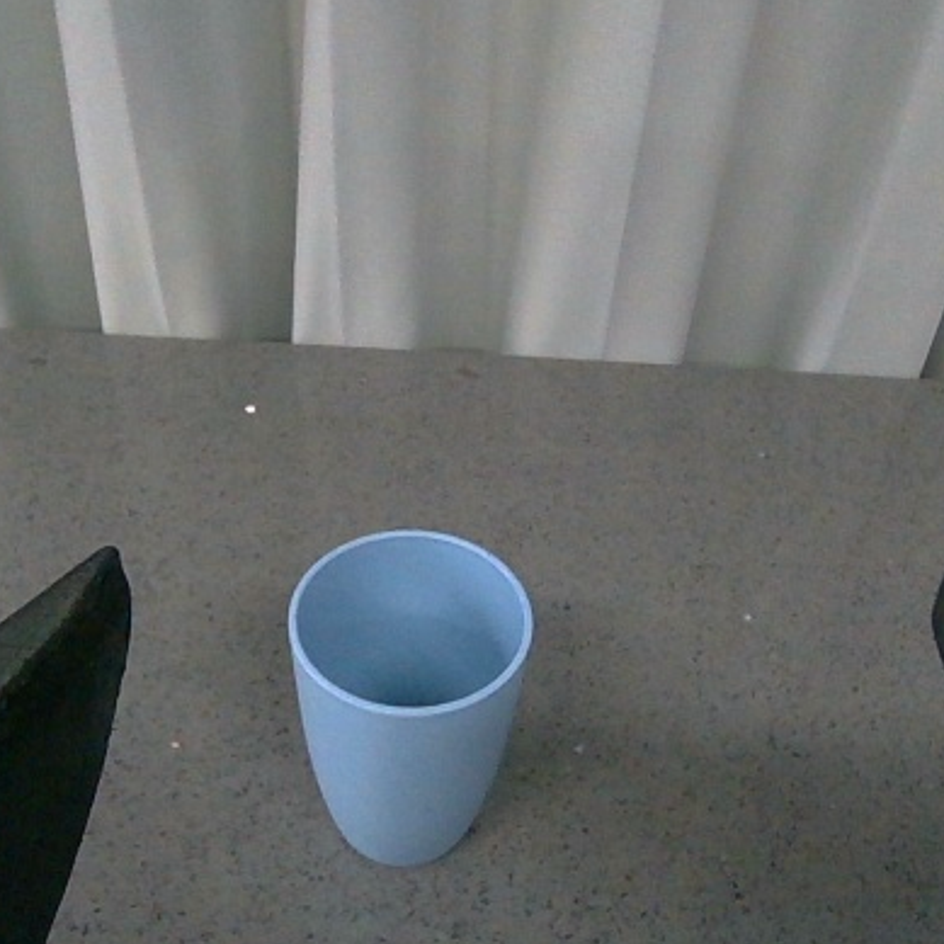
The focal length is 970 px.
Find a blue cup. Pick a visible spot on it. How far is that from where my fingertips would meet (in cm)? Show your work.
Where the fingertips would meet: pixel (517, 587), depth ≈ 10.2 cm
Blue cup: pixel (411, 624), depth ≈ 36.9 cm
Forward = object depth - fingertip depth = 36.9 - 10.2 = 26.7 cm
Right of the fingertips ≈ -1.7 cm
Down from the fingertips ≈ 7.0 cm
Straight-line distance = √(forward² + right² + down²) = √(26.7² + (-1.7)² + 7.0²) = 27.7 cm
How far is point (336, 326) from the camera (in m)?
0.659
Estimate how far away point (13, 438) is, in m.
0.569
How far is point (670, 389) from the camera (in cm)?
63.8
